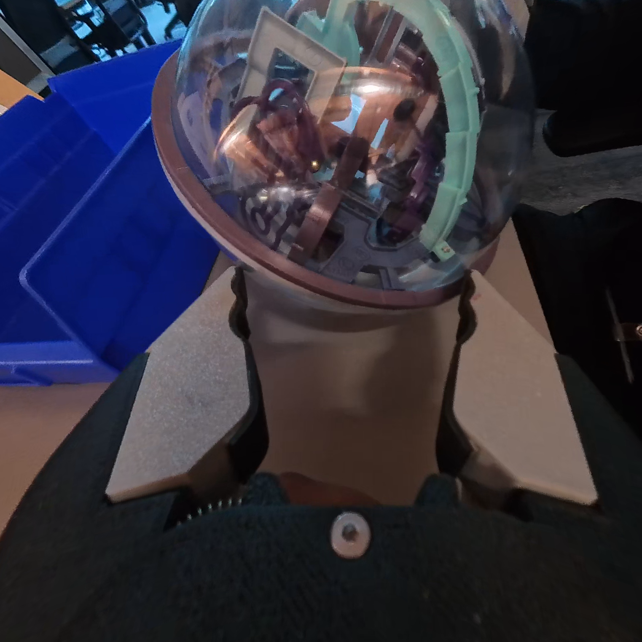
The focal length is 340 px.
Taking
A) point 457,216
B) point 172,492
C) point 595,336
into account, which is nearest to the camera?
point 172,492

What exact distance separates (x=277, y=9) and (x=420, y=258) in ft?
0.279

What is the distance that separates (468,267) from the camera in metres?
0.117

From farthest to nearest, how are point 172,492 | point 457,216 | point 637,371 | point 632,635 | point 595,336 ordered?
1. point 595,336
2. point 637,371
3. point 457,216
4. point 172,492
5. point 632,635

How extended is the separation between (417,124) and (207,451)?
10.2cm

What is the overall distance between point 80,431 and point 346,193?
0.086 m

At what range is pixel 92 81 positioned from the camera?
34.7 cm

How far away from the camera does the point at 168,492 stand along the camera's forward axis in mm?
65

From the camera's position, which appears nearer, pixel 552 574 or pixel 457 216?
pixel 552 574

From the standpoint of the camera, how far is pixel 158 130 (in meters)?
0.107

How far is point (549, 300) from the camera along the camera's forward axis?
1.043ft

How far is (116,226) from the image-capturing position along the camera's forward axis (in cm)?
19.0

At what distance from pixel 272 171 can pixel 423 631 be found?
4.11 inches

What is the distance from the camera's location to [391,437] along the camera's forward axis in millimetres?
165

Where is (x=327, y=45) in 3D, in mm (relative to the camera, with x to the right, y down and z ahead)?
(3, -81, 94)

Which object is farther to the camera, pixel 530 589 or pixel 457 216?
pixel 457 216

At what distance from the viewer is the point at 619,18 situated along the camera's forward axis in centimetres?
27.4

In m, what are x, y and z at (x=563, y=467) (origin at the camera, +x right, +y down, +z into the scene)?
(0.045, 0.027, 0.060)

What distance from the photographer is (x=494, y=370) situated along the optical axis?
0.260ft

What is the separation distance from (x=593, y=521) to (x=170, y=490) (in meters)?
0.071

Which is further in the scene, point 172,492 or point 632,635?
point 172,492

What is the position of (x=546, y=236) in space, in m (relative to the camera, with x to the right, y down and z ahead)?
(0.256, -0.097, 0.351)

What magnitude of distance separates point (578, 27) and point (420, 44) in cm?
35.4
